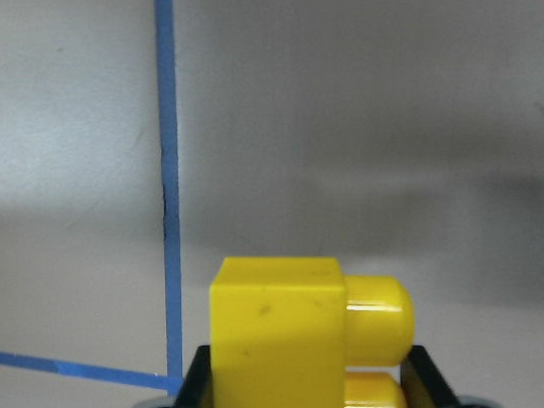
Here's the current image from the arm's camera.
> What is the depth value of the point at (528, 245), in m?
0.232 meters
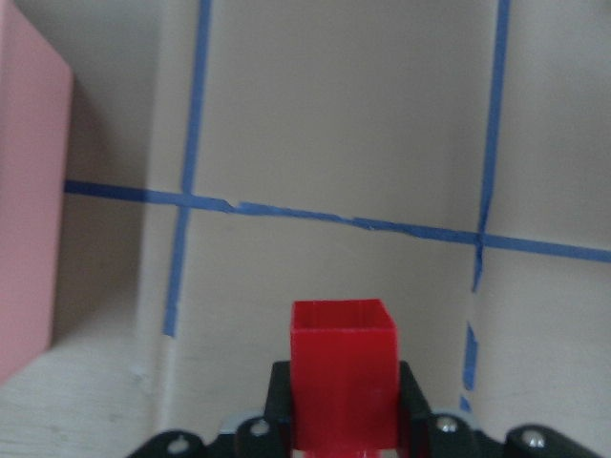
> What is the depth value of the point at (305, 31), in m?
0.348 meters
